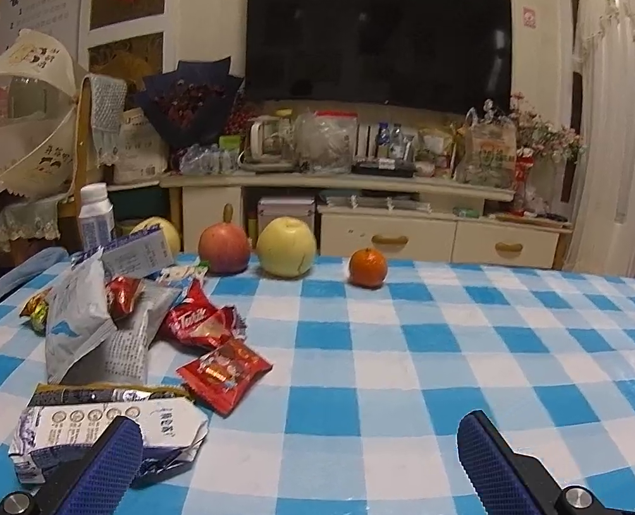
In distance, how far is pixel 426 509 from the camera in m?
0.20

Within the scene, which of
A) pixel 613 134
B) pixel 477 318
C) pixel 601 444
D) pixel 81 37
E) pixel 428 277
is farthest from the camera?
pixel 81 37

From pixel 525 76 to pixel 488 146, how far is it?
1.847ft

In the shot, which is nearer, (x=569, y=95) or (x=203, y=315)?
(x=203, y=315)

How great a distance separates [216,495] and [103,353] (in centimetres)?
17.4

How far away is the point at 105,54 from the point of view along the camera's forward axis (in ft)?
5.03

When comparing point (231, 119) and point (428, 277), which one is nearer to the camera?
point (428, 277)

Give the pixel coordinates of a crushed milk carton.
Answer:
(94, 430)

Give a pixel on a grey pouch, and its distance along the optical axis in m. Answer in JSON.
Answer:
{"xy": [80, 315], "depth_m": 0.287}

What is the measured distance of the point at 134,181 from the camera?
1549mm

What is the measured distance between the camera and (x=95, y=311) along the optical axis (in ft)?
0.94

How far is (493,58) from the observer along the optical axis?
1.54 m

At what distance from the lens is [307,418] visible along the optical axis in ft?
0.90

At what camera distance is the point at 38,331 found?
1.169 ft

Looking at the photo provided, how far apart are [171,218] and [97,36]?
107.8 cm

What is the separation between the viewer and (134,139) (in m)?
1.56

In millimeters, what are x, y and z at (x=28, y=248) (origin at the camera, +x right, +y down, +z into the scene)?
(-1344, -90, 1465)

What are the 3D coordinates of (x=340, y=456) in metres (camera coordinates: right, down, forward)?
(0.017, 0.133, 0.238)

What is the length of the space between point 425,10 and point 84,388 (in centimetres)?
187.3
